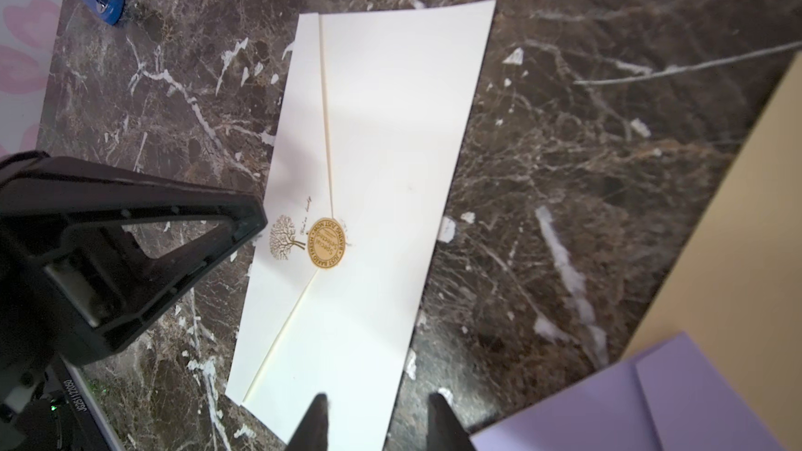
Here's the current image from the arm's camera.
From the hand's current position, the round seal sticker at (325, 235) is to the left.
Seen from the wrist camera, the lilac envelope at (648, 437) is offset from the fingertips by 8.5 cm to the right.
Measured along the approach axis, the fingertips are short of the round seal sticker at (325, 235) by 8.7 cm.
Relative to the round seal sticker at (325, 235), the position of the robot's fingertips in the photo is lower.
